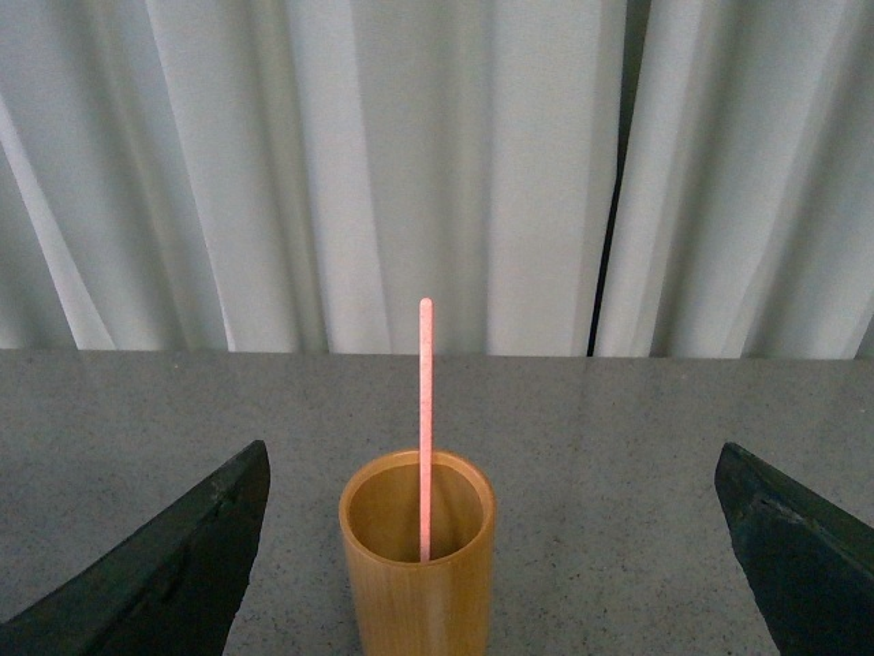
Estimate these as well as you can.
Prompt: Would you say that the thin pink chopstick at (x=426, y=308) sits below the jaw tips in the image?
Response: no

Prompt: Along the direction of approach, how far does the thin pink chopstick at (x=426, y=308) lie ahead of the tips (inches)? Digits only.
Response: 7.3

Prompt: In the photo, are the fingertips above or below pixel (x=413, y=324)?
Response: below

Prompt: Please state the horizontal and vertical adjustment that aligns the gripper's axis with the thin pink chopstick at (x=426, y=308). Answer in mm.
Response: left: 15, down: 65

